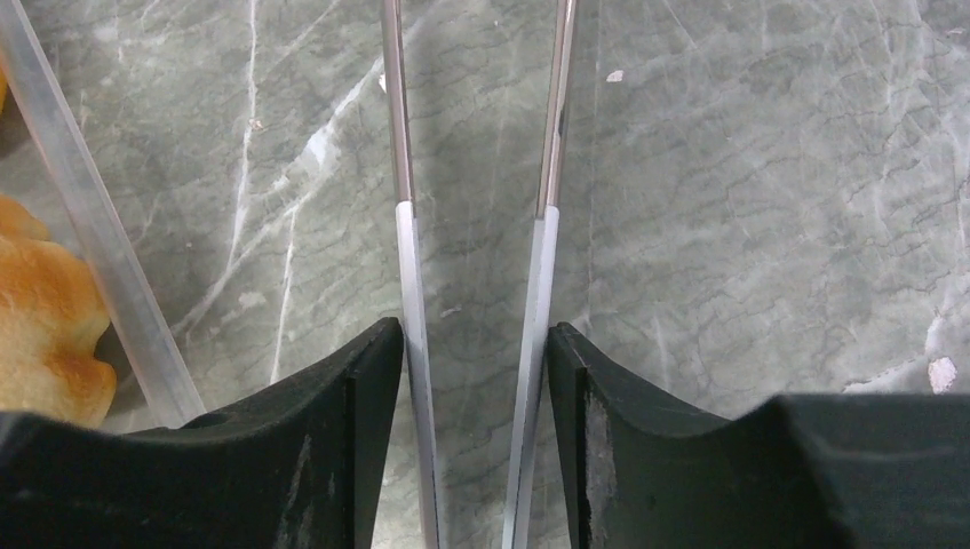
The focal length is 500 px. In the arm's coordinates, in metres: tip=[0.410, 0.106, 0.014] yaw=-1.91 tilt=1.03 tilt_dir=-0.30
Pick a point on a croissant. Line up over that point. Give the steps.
Croissant: at (58, 383)
Going straight down, the gripper lands at: (477, 335)
Error right in the image ~ -0.098 m
Error up in the image ~ -0.012 m
Image right, in the arm's axes = (cos(yaw), sin(yaw)) = (cos(-1.91), sin(-1.91)) = (-0.333, -0.943)
Image up, in the arm's axes = (-sin(yaw), cos(yaw)) = (0.943, -0.333)
Move = error right * image right + error up * image up = -0.098 * (-0.333, -0.943) + (-0.012) * (0.943, -0.333) = (0.021, 0.096) m
Target = tip + move = (0.410, 0.106) + (0.021, 0.096) = (0.431, 0.202) m
Distance to move = sqrt(0.021**2 + 0.096**2) = 0.098 m
Lined up before moving (within 0.02 m)? 0.098 >= 0.02, so no
